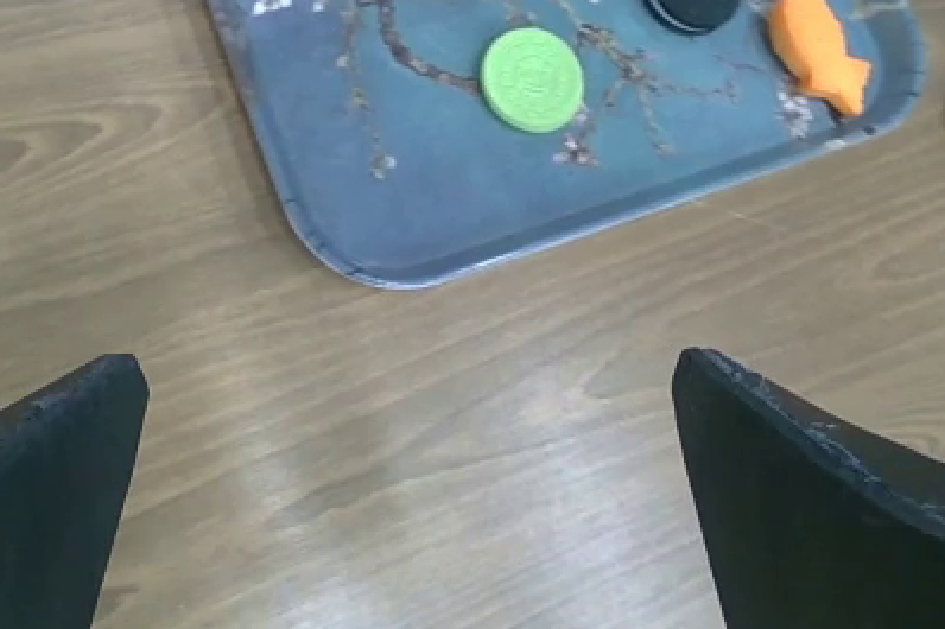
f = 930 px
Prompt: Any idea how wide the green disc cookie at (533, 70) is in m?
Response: 0.045 metres

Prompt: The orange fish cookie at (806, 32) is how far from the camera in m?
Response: 0.412 metres

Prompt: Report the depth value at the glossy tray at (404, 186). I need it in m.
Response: 0.373 metres

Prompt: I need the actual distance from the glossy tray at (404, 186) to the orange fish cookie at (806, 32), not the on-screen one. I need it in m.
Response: 0.197 metres

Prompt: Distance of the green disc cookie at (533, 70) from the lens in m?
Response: 0.387 metres

